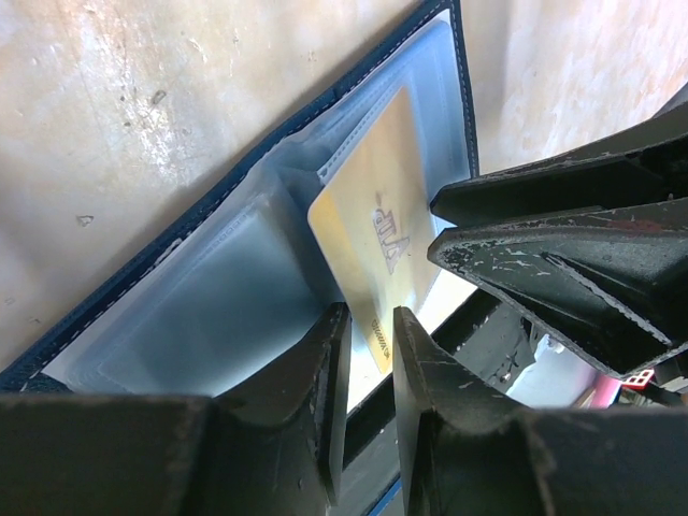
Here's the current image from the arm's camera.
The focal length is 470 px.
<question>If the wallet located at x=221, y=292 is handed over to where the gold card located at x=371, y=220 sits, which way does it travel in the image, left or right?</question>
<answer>right</answer>
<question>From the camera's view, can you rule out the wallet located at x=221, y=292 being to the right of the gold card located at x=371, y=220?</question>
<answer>yes</answer>
